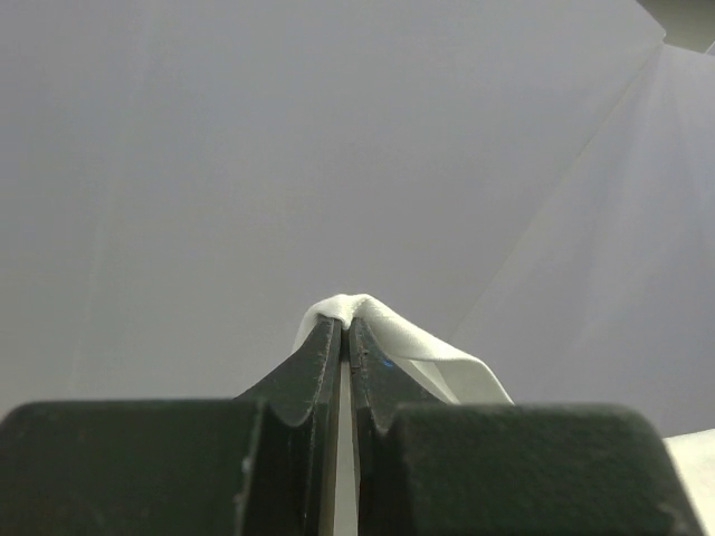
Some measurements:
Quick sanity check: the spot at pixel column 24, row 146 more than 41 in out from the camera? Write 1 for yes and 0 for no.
0

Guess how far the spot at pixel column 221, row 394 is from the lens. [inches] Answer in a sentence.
I'd say 33.3 in.

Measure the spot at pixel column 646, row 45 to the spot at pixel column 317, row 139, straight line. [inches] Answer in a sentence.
The distance is about 26.7 in.

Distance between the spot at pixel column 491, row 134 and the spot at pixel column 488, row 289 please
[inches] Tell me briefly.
Somewhere around 16.1 in.

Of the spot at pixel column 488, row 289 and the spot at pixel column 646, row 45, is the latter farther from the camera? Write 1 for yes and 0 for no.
0

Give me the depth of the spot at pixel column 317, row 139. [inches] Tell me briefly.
Around 24.8 in.

